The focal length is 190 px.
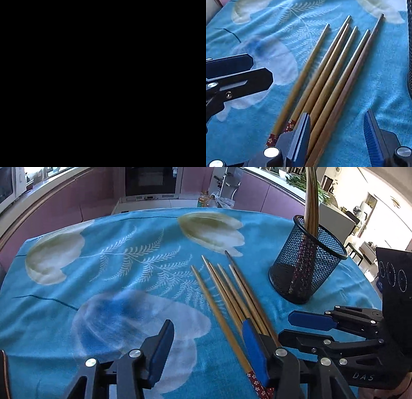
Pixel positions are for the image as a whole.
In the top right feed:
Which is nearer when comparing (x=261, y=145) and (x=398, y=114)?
(x=398, y=114)

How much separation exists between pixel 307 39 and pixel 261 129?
123 millimetres

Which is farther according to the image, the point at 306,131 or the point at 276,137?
the point at 276,137

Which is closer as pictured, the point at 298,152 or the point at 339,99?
the point at 298,152

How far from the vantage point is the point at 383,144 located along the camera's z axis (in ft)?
0.27

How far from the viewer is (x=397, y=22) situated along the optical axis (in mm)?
187

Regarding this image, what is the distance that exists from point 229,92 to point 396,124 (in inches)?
4.88

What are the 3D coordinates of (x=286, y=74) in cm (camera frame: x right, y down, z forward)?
(-2.5, -0.9, 20.7)

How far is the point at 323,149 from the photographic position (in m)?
0.14

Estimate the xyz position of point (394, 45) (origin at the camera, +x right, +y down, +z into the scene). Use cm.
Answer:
(8.5, -3.8, 17.0)

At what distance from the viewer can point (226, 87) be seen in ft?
0.41

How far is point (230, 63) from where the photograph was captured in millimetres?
186

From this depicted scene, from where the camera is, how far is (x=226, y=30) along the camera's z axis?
360mm

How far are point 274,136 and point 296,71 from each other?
0.08 metres

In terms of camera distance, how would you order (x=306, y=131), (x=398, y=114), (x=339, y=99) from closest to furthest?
1. (x=306, y=131)
2. (x=398, y=114)
3. (x=339, y=99)

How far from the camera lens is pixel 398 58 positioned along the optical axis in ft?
0.53

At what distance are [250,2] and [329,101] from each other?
0.35 metres

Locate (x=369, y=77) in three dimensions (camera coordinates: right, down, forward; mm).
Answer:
(54, -5, 162)

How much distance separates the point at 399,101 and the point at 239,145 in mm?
157

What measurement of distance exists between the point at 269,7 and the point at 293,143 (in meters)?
0.31

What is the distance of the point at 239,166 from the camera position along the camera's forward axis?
74mm

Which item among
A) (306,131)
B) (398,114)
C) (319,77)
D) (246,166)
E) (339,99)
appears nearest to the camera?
(246,166)

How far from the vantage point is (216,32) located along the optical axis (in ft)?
1.24
